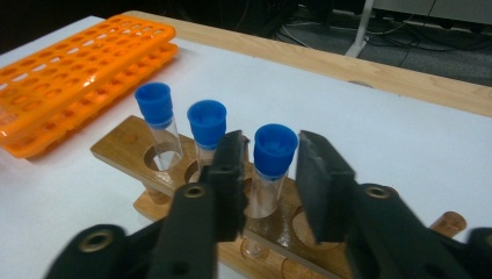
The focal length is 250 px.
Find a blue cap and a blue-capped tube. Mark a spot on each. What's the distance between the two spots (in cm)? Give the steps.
Blue cap: pixel (207, 113), depth ≈ 9.8 cm
Blue-capped tube: pixel (152, 94), depth ≈ 12.4 cm
Gap across the image ≈ 3.3 cm
Depth gap = 12.4 - 9.8 = 2.6 cm
Total distance = √(gap across the image² + depth gap²) = √(3.3² + 2.6²) = 4.2 cm
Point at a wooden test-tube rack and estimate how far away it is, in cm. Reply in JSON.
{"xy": [297, 258], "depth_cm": 10.6}
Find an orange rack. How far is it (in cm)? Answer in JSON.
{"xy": [67, 80], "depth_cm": 27.6}
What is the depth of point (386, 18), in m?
1.77
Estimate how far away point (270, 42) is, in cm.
44.9
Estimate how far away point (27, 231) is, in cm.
20.9
